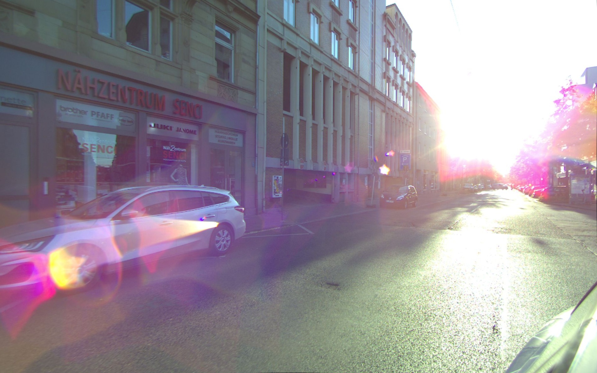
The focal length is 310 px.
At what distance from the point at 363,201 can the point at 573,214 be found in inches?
455

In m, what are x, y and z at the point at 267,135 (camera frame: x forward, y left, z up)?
(14.67, 1.30, 2.19)

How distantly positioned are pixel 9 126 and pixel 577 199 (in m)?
34.9

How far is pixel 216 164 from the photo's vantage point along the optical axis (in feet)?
49.4

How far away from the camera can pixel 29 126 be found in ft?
24.5

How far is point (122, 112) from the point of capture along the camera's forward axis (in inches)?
368

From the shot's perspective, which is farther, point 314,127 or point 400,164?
point 400,164

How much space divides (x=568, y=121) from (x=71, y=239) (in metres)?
37.5

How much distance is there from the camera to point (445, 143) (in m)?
55.2

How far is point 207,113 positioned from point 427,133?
37808 mm

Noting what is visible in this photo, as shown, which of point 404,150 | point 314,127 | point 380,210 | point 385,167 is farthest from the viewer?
point 404,150

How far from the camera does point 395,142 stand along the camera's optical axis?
1212 inches

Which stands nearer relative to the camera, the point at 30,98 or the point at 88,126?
the point at 30,98

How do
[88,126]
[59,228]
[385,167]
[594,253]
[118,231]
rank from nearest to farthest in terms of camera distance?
[59,228] → [118,231] → [594,253] → [88,126] → [385,167]

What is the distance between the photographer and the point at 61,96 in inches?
312

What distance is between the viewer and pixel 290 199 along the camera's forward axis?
20.2 m

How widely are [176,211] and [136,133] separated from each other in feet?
16.8

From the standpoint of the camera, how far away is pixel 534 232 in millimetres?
9206

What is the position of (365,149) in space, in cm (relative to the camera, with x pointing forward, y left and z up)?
(2465, -566, 255)

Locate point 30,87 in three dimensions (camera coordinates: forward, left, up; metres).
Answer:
(7.37, 6.29, 2.20)

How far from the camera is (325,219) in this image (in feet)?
42.0

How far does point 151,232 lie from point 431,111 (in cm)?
4623

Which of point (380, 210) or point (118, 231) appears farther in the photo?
point (380, 210)
